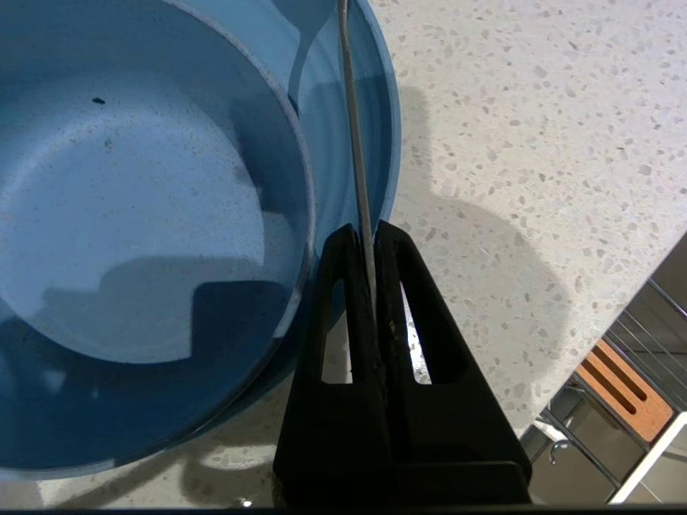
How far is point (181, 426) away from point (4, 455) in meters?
0.045

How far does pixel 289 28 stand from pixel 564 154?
4.45 inches

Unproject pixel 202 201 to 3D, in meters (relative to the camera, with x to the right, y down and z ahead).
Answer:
(-0.050, -0.020, 0.162)

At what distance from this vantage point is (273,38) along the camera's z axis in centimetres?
16.6

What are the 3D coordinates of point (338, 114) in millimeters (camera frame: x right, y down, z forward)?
(-2, -50, 161)

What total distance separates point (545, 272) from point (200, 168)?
0.426 feet

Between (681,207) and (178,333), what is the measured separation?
0.193 meters

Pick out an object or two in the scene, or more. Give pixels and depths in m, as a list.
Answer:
- countertop [552,143]: 0.181 m

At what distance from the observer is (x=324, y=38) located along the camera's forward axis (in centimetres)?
16.2

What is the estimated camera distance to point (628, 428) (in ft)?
1.577

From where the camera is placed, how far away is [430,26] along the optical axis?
0.185m

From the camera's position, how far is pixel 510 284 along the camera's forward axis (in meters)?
0.169

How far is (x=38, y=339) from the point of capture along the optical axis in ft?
0.502

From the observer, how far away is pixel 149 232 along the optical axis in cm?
16.0

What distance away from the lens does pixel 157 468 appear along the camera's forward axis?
0.155m
